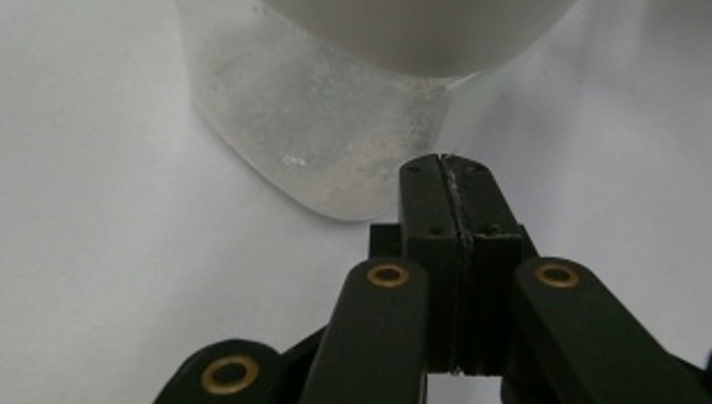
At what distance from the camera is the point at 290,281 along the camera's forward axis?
128 millimetres

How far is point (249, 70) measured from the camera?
0.148 meters

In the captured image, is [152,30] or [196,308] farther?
[152,30]

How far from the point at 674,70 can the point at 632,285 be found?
3.76 inches

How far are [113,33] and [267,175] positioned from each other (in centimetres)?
6.2

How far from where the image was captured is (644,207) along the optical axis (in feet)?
0.513

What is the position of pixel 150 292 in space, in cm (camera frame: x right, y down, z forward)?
(-4.8, 2.1, 12.1)

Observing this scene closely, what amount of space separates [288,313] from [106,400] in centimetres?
4.2

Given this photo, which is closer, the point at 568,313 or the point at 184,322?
the point at 568,313

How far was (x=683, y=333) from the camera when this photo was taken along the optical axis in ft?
0.466

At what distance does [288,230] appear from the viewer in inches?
5.22

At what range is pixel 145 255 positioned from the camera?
0.407 feet

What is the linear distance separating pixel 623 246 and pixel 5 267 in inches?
6.49

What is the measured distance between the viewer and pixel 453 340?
0.082 metres

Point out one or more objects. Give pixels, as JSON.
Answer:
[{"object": "canister", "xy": [364, 53]}]

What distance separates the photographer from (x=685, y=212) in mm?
159

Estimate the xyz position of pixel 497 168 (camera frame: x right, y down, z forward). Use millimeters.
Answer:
(44, -10, 152)

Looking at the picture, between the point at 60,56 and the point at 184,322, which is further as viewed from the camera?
the point at 60,56
